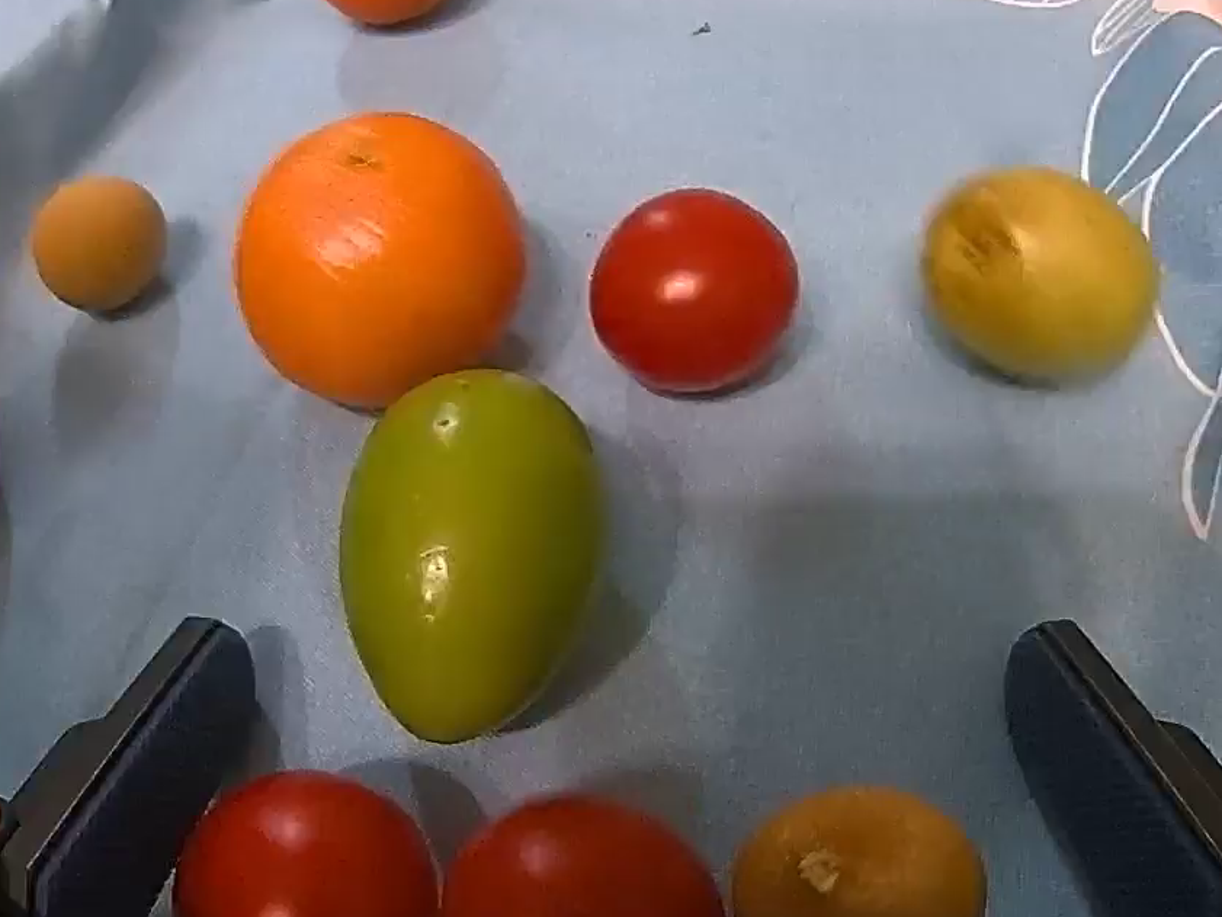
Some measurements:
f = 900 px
- Is the oval green fruit at pixel column 471, row 555 less than 0.6 inches wide from edge to edge? (yes/no)
- No.
- In the photo, is the brownish round fruit at pixel column 860, row 901 right or left of the oval green fruit at pixel column 471, row 555?
- Right.
- What horizontal direction, left or right, takes the pale blue flowered cloth at pixel column 788, row 71 to the oval green fruit at pixel column 471, row 555 in this picture?
- Left.
